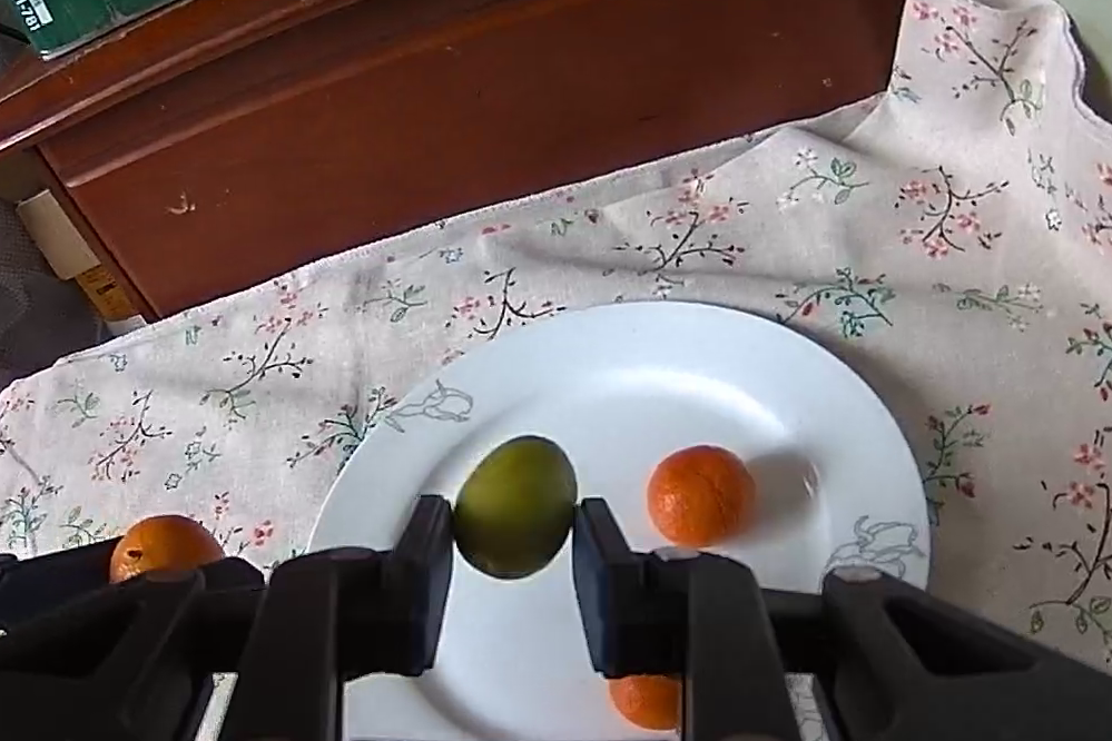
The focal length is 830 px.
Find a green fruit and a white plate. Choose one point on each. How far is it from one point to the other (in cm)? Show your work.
Green fruit: at (515, 505), depth ≈ 13.9 cm
White plate: at (627, 384), depth ≈ 30.5 cm
Gap across the image ≈ 4.4 cm
Depth gap = 30.5 − 13.9 = 16.6 cm
Distance = √(gap across the image² + depth gap²) = √(4.4² + 16.6²) = 17.2 cm
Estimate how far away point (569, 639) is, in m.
0.24
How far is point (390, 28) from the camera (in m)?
0.33
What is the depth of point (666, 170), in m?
0.38
